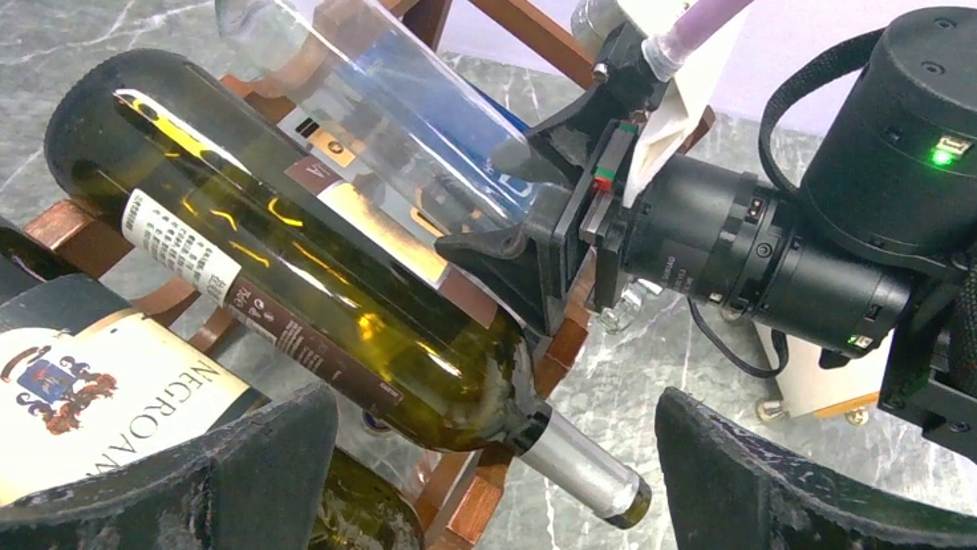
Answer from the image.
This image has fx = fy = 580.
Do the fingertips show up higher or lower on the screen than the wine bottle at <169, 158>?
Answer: lower
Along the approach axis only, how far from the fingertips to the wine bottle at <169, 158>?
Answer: 9.0 cm
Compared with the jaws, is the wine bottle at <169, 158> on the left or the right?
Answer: left
